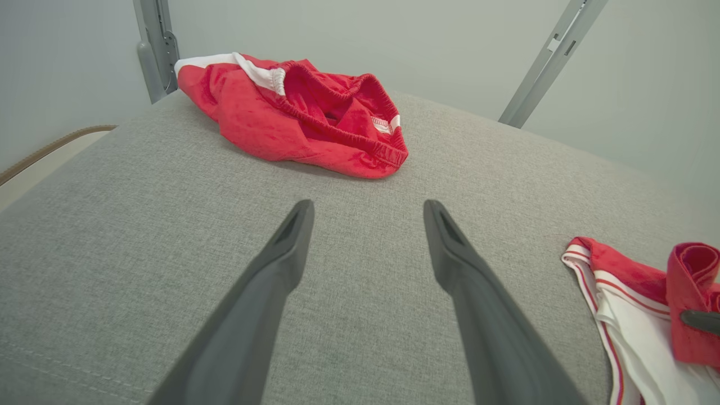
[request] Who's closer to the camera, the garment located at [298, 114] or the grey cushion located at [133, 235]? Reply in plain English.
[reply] Of the grey cushion located at [133, 235] and the garment located at [298, 114], the one nearer the lens is the grey cushion.
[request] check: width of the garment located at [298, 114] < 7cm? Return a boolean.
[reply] false
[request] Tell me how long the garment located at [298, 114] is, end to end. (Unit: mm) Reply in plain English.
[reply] Tip to tip, the garment located at [298, 114] measures about 235mm.
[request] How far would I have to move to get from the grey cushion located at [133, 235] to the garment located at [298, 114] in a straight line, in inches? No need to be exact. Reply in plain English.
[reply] A string stretched from the grey cushion located at [133, 235] to the garment located at [298, 114] would measure 6in.
